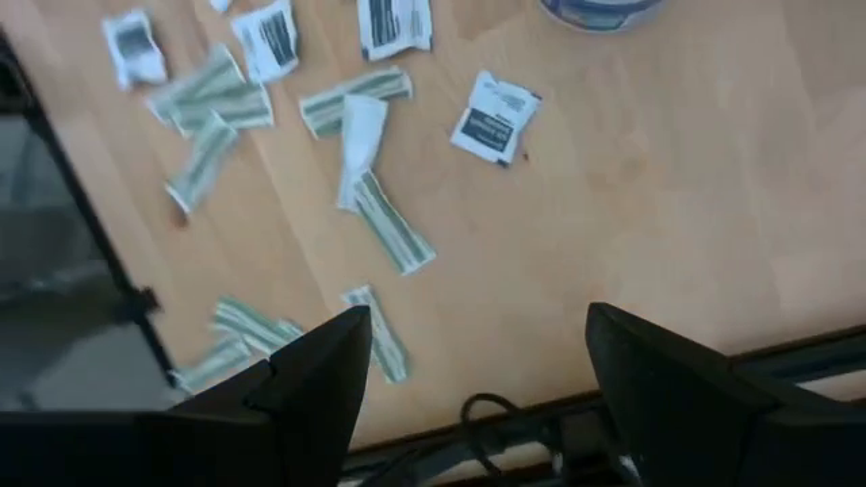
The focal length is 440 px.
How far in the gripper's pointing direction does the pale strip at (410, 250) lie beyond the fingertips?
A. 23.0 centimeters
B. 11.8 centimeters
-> A. 23.0 centimeters
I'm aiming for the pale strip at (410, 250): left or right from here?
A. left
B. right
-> A. left
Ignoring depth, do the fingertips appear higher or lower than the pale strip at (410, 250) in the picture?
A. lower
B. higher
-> A. lower
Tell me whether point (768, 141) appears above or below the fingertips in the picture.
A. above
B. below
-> A. above
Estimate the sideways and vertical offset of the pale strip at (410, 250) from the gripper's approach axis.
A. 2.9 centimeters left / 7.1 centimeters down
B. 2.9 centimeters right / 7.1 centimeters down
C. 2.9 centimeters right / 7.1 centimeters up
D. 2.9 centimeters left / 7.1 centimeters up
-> A. 2.9 centimeters left / 7.1 centimeters down
